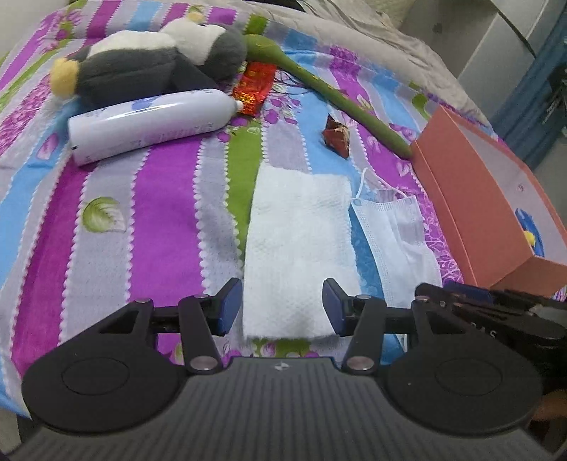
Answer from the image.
- Let me know the depth of the white quilted paper towel @ (295, 226).
- 26.2 cm
- What distance is the point at (193, 307) from the camera at?
- 9.3 cm
- Not the pixel distance, the real one: how far is the point at (248, 308) from the point at (208, 101)?
- 24.8 cm
- Give me the depth of the point at (103, 214).
- 21.1 cm
- How far apart are the point at (422, 157) and the white quilted paper towel @ (295, 226) in real space, point to point?
- 29.2 cm
- How far away from the viewer does the point at (248, 308) sit?
- 19.6 cm
- What's nearer the camera in this picture, the point at (258, 53) or the point at (304, 200)?
- the point at (304, 200)
- Give the depth of the point at (208, 101) relative to the camera.
- 29.8 cm
